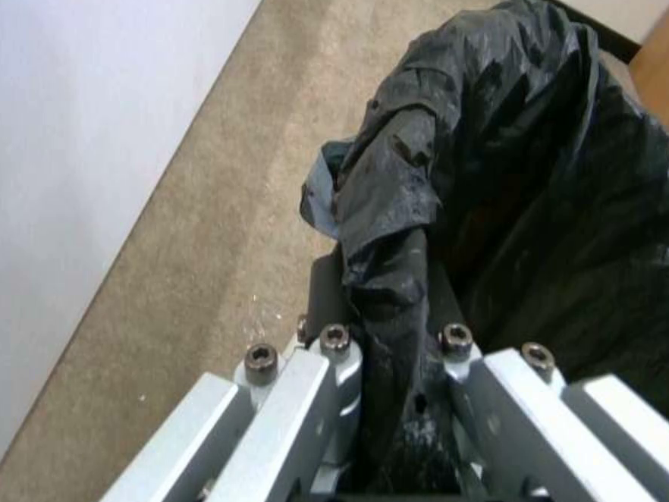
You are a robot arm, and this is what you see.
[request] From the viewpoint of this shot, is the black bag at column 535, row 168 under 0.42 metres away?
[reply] yes
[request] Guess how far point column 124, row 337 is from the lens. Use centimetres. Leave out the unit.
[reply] 45.0
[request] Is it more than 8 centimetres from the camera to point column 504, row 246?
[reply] yes
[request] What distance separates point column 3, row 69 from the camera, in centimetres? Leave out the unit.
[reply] 26.1
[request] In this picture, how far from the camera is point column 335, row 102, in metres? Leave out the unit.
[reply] 0.748
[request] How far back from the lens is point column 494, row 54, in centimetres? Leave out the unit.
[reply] 14.2
